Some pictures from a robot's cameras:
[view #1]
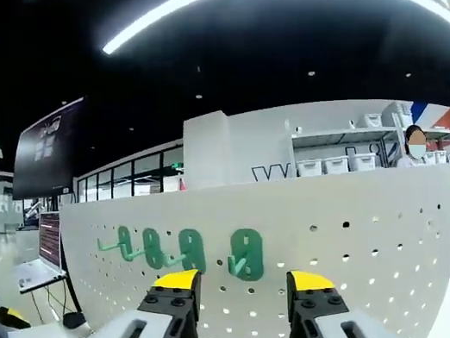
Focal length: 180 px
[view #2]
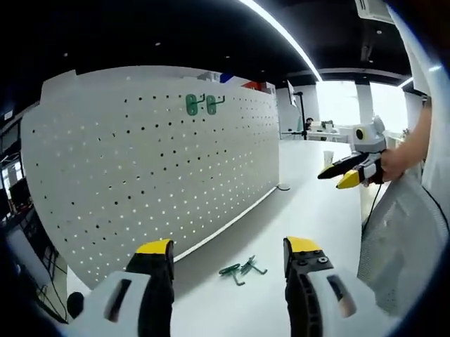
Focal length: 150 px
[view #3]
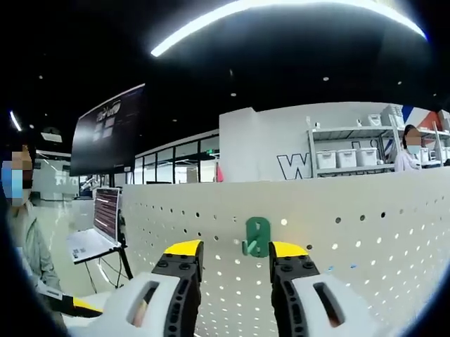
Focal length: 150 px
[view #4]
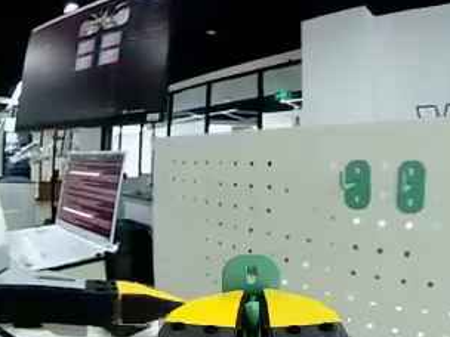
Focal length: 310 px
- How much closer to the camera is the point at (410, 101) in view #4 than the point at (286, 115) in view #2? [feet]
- 8.4 ft.
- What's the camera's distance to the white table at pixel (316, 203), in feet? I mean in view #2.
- ~1.4 ft.
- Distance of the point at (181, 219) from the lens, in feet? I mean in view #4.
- ~1.5 ft.
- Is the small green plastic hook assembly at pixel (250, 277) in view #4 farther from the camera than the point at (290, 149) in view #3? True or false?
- False.
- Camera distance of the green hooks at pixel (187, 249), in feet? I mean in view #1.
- ~0.5 ft.
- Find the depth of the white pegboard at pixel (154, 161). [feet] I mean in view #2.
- ~0.8 ft.
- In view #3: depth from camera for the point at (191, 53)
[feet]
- ~4.9 ft.
